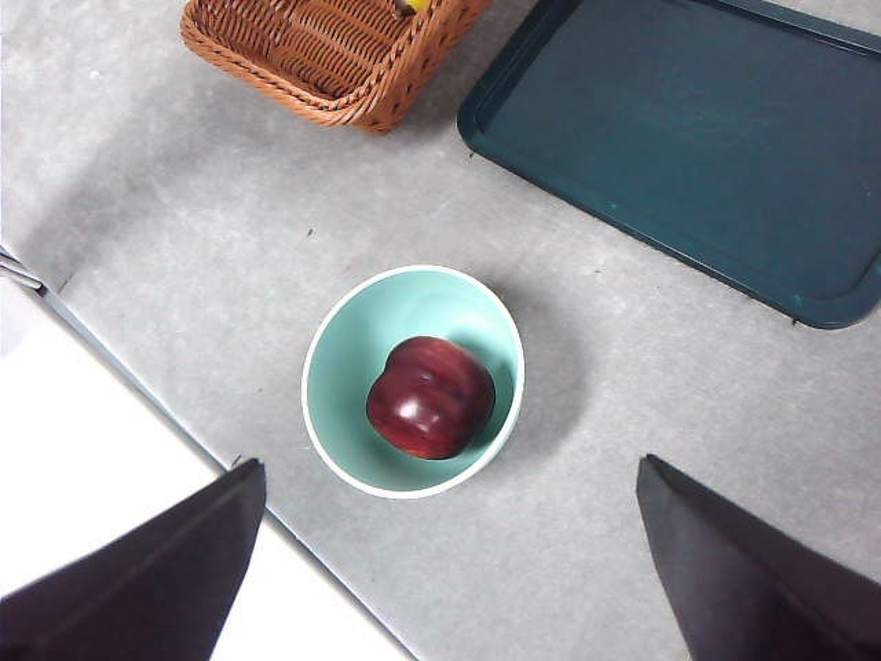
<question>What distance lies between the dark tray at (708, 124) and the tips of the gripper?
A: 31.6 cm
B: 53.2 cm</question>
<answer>A: 31.6 cm</answer>
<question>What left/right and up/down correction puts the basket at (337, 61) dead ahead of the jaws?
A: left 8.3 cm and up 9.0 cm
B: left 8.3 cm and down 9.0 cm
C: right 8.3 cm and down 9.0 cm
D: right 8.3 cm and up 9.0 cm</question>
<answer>A: left 8.3 cm and up 9.0 cm</answer>
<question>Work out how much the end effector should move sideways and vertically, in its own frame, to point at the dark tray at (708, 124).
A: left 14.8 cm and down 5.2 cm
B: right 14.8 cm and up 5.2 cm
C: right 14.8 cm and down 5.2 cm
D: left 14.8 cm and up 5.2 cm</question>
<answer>B: right 14.8 cm and up 5.2 cm</answer>
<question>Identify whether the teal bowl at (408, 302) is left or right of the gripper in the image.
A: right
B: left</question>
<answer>B: left</answer>
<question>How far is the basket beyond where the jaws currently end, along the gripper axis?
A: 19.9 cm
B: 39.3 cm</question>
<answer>B: 39.3 cm</answer>
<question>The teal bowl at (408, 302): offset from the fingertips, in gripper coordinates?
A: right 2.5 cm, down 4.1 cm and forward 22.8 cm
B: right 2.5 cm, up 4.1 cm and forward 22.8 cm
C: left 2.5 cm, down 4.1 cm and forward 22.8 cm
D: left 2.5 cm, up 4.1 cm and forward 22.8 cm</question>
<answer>C: left 2.5 cm, down 4.1 cm and forward 22.8 cm</answer>
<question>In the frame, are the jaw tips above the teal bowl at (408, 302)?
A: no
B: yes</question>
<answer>A: no</answer>
